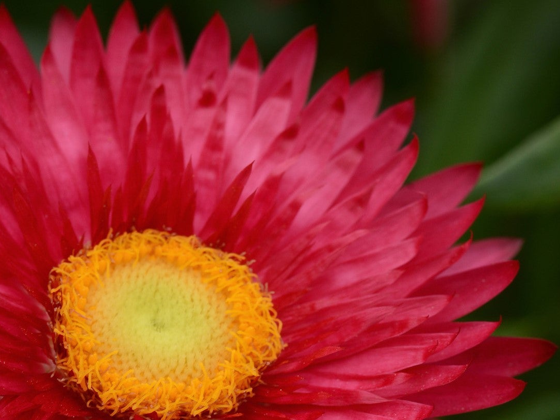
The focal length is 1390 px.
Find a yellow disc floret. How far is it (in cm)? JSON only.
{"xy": [162, 327], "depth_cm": 11.4}
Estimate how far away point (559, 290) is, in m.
0.153
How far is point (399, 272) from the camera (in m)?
0.105
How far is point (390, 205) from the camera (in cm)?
11.2
